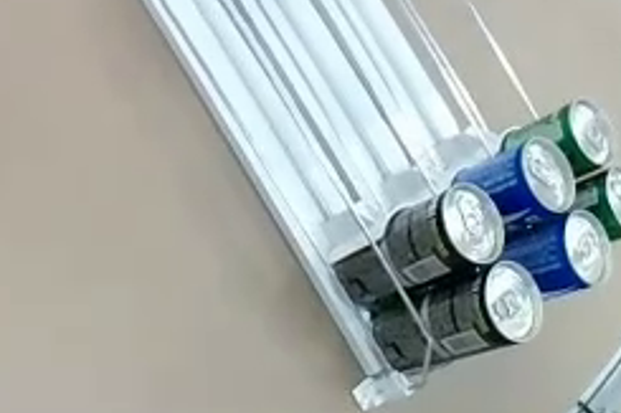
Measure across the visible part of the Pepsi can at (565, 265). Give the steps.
True size ~ 4.7 cm
Endpoints: (547, 224), (575, 289)
Size in pixels = sqrt((575 - 547)**2 + (289 - 224)**2) = 71 px
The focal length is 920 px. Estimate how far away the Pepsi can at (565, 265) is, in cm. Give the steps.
Depth = focal length * true size / size in pixels = 920 * 4.7 / 71 = 60.9 cm
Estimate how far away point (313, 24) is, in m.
0.684
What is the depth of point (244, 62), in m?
0.639
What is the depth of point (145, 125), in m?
0.592
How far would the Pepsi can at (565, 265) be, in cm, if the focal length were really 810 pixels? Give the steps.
Depth = focal length * true size / size in pixels = 810 * 4.7 / 71 = 53.6 cm
